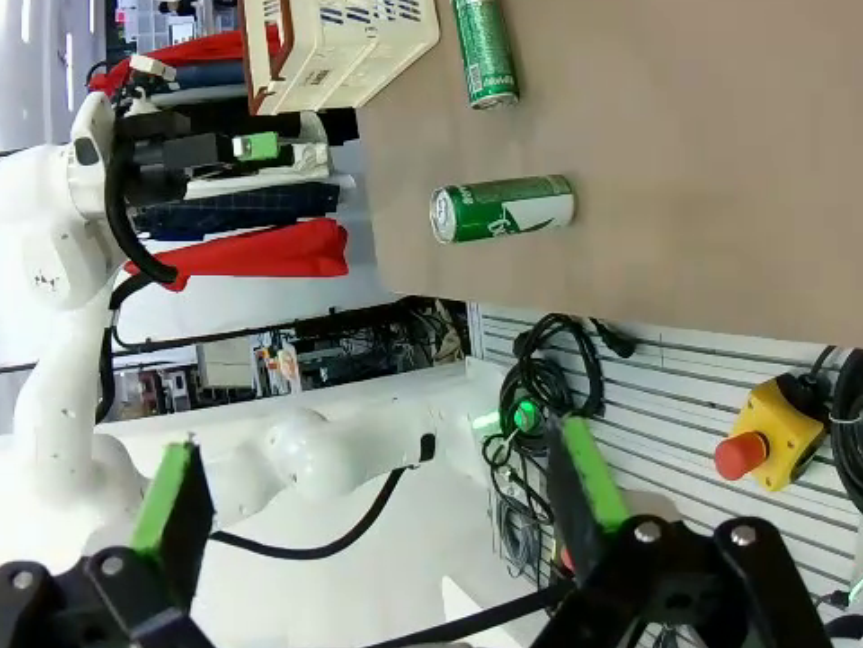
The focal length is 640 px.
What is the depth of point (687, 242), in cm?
46.3
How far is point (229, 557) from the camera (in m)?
1.91
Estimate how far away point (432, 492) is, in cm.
217.2
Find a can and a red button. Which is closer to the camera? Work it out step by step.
Can: pixel (513, 206), depth ≈ 57.1 cm
Red button: pixel (741, 452), depth ≈ 47.5 cm
Compare the depths: 47.5 < 57.1
Closer: red button
